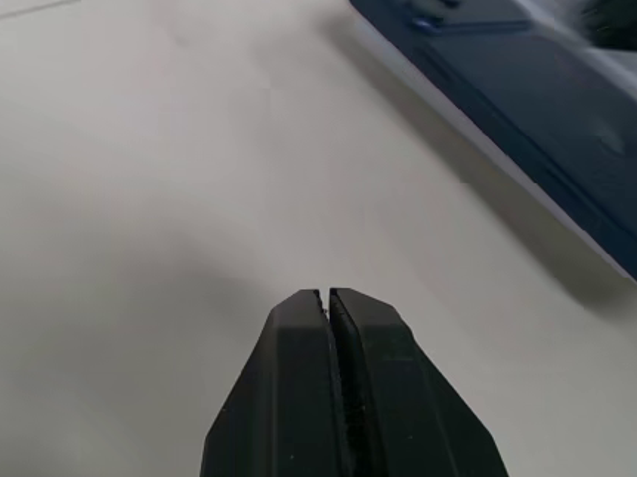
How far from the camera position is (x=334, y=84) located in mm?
233

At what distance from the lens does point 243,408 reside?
6.5 cm

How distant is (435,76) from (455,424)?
0.548ft

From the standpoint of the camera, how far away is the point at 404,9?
0.708 feet

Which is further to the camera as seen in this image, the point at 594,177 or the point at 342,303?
the point at 594,177

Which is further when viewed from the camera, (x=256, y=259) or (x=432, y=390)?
(x=256, y=259)

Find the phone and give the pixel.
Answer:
(566, 121)

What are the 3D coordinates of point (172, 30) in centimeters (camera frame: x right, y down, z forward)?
(-5.9, -8.4, 23.3)

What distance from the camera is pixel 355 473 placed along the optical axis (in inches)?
2.48

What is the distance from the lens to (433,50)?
20.9 centimetres

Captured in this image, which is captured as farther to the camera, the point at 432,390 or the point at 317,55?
the point at 317,55

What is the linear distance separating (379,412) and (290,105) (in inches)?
6.78

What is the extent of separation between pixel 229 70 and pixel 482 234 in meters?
0.11

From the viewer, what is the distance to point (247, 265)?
168mm

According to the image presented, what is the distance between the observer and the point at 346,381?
0.07 meters

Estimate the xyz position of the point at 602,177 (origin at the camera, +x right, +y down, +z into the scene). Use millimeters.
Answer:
(89, -19, 190)

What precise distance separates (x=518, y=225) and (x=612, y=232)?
0.03m

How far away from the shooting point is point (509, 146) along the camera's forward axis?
7.78 inches
